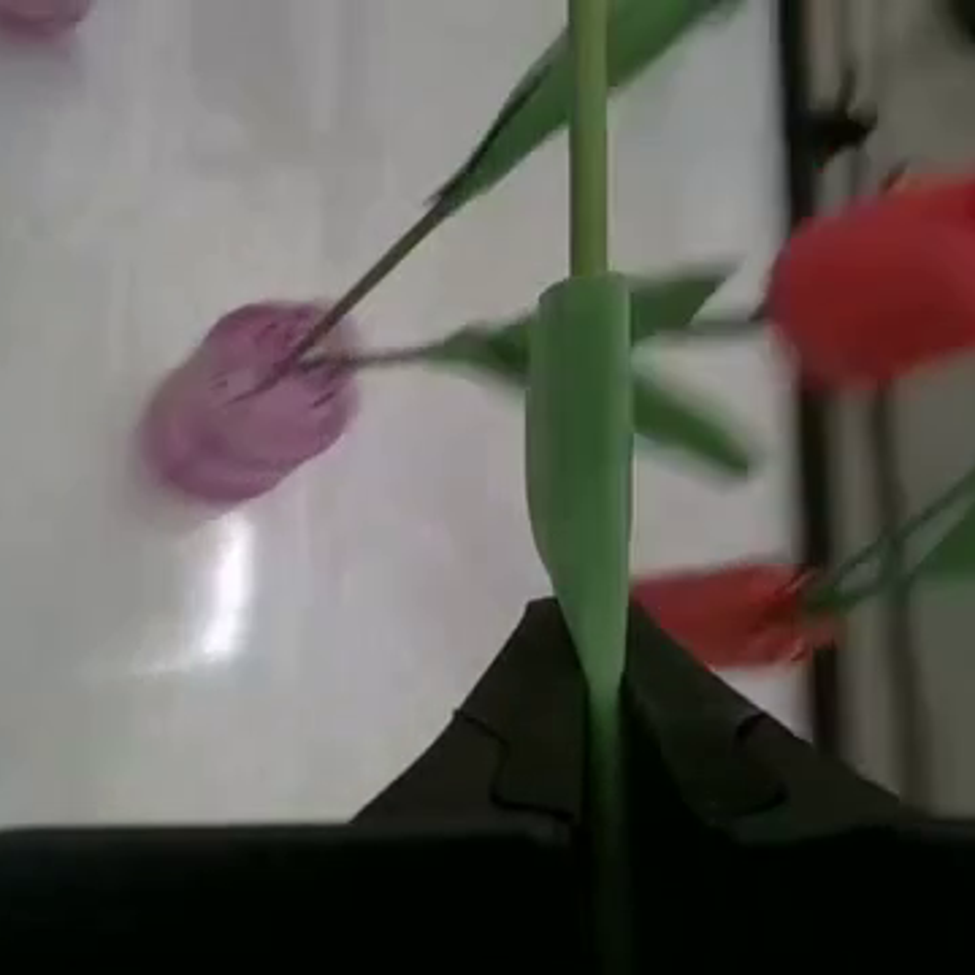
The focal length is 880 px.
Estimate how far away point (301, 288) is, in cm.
43.0
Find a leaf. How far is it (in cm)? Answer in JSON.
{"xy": [580, 339], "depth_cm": 9.5}
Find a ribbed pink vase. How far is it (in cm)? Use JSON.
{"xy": [231, 431], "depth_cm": 32.2}
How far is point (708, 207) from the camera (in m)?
0.603
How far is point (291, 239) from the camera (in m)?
0.433
